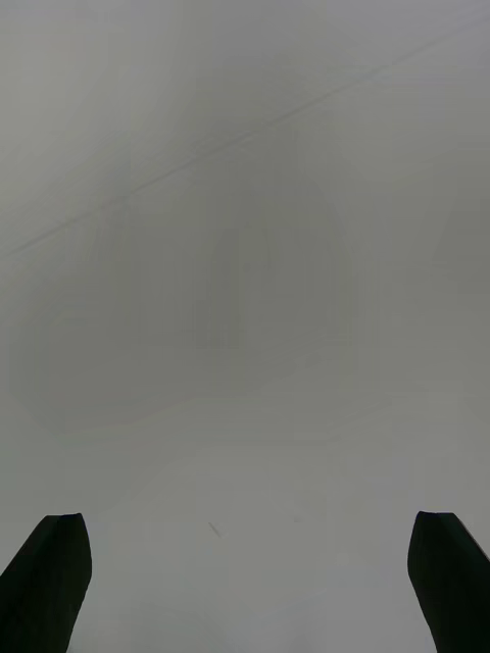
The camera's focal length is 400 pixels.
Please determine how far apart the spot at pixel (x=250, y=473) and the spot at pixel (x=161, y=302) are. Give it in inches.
They're about 5.7in apart.
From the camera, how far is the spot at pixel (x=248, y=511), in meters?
It's 0.266m away.
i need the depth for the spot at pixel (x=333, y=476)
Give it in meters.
Roughly 0.255m.
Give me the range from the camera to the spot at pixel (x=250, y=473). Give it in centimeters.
I'd say 27.0cm.
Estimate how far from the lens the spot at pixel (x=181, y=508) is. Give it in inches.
Roughly 11.0in.
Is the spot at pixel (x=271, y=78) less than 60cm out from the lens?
yep
